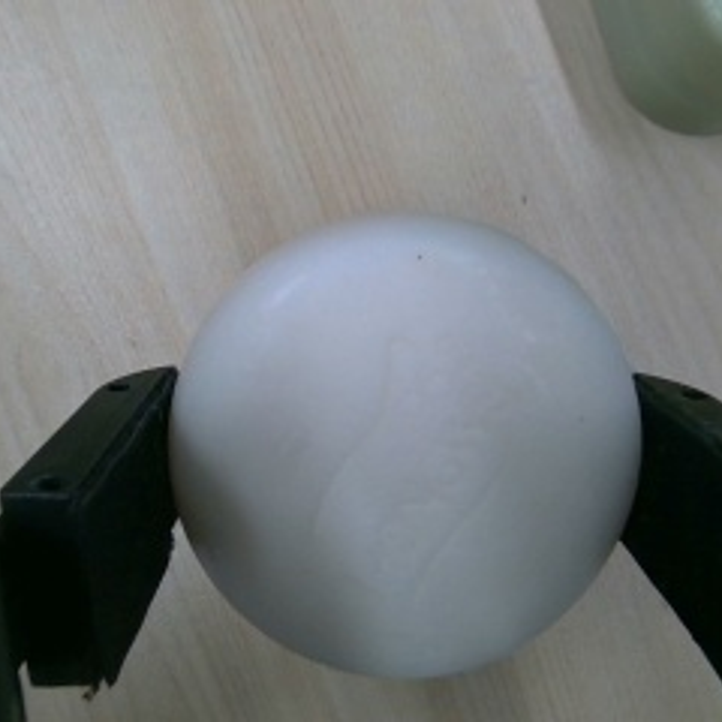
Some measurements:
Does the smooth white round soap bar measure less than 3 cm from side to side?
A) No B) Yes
A
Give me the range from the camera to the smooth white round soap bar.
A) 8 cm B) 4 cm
A
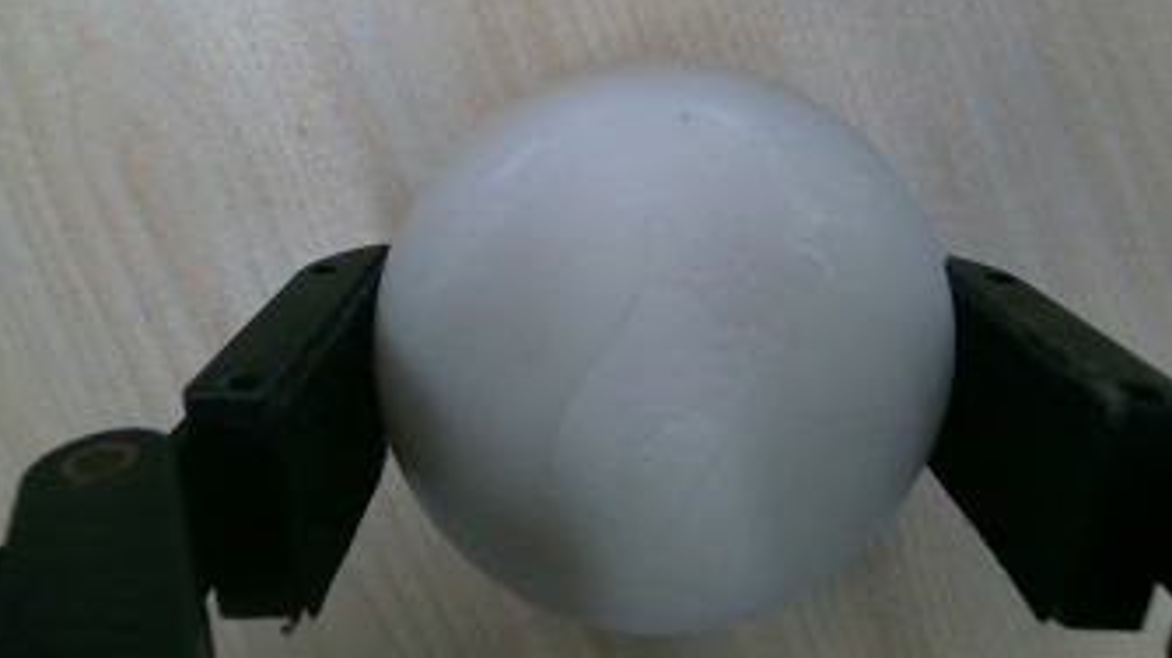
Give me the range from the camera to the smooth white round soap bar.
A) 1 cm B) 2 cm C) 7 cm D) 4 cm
C
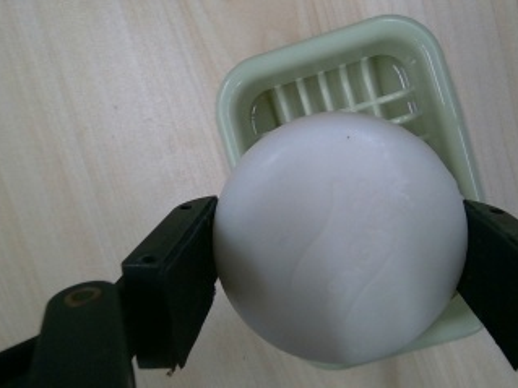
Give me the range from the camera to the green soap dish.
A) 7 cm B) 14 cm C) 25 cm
B
